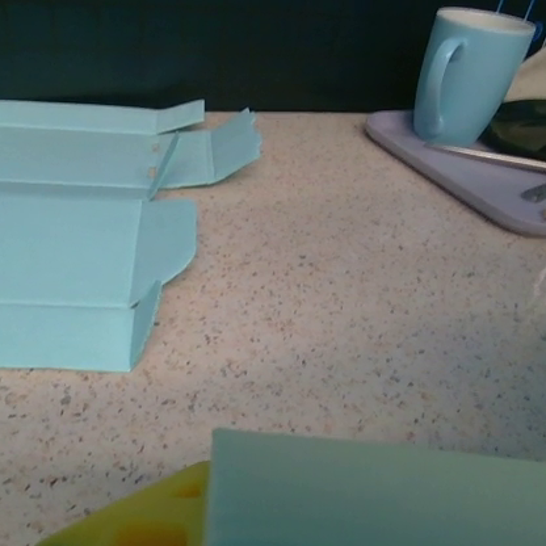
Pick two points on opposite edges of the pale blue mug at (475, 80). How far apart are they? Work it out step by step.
Actual size ≈ 7.8 cm
Opposite edges: (421, 64), (507, 90)
Size in the image = √((507 − 421)² + (90 − 64)²) = 90 px
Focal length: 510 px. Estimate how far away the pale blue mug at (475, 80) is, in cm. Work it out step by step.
Distance from the camera = focal length × actual size / size in the image = 510 × 7.8 / 90 = 44.2 cm
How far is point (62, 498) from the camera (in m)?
0.187
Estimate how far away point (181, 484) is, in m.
0.081
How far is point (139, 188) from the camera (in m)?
0.367
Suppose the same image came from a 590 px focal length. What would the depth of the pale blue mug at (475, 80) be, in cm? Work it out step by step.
Distance from the camera = focal length × actual size / size in the image = 590 × 7.8 / 90 = 51.1 cm
